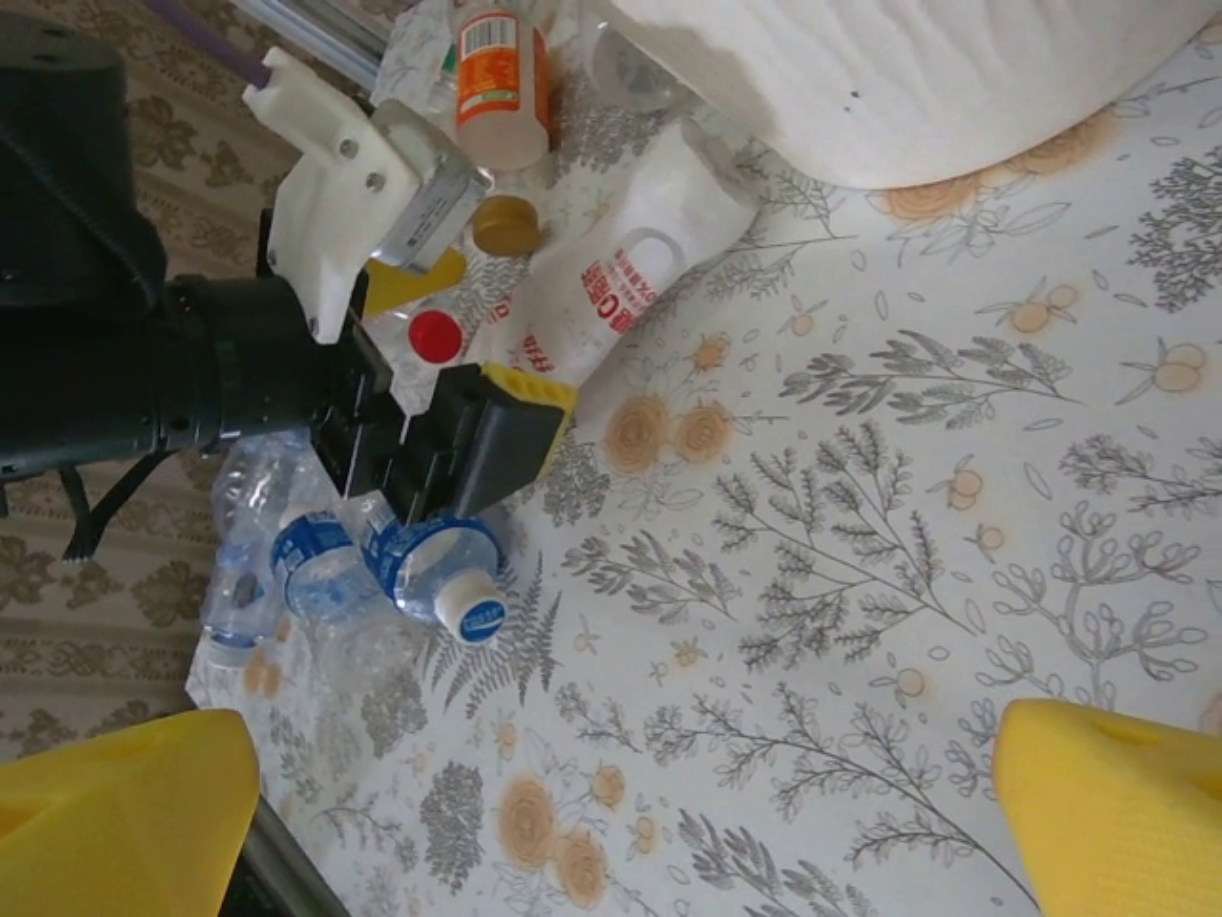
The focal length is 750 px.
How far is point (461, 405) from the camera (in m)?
0.26
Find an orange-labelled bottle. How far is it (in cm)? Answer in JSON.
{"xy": [499, 65], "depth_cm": 45.4}
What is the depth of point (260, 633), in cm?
57.7
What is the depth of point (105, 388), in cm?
22.6
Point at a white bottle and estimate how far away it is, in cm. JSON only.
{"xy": [613, 276], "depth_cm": 34.4}
